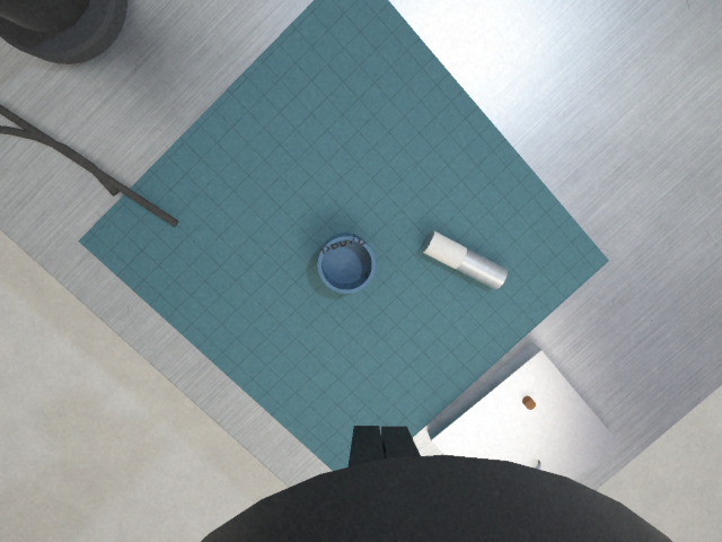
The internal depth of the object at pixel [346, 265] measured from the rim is 2.0 cm.
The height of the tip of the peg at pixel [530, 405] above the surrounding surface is 0.8 cm.
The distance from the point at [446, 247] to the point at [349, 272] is 7.5 cm.
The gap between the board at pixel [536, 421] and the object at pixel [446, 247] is 6.1 cm.
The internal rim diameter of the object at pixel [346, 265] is 3.6 cm.
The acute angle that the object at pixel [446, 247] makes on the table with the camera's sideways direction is 27 deg.
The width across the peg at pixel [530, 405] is 0.8 cm.
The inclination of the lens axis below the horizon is 78 deg.
